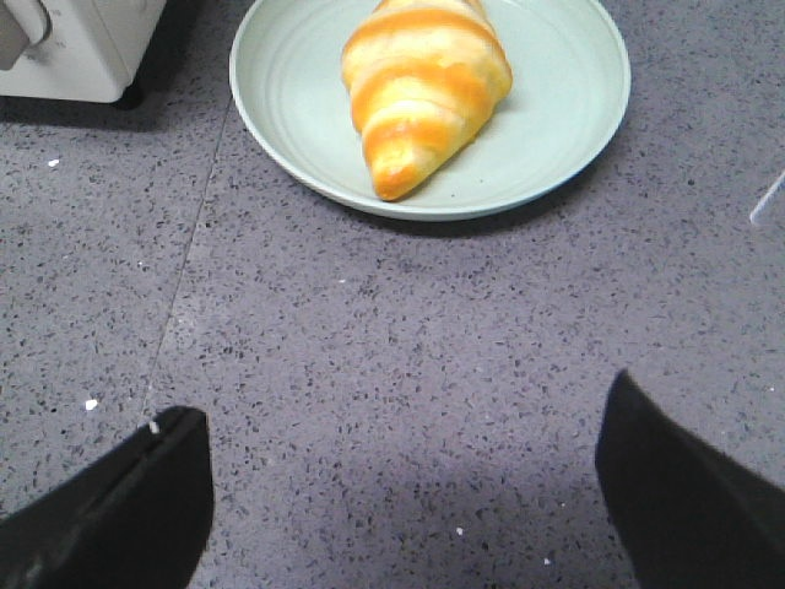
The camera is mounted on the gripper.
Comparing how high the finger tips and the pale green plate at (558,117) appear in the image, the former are lower.
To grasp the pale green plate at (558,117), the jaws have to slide right.
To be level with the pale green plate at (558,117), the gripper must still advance 22cm.
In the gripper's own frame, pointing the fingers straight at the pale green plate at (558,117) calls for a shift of 8cm right and 4cm up.
